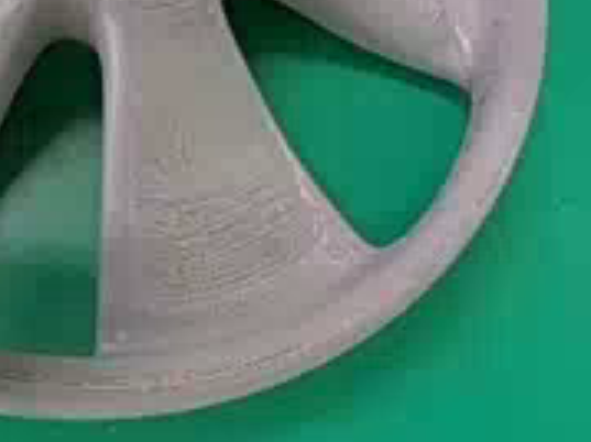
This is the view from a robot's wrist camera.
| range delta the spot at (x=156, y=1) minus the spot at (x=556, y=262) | -0.05 meters |
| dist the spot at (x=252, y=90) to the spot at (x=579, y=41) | 0.15 meters |
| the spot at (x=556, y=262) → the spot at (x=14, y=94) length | 0.20 meters |
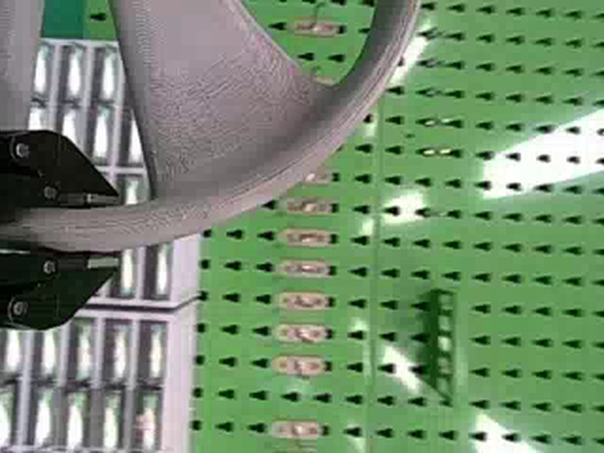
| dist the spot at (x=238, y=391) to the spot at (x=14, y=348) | 0.28 meters |
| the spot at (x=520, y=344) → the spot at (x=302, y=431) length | 0.32 meters |
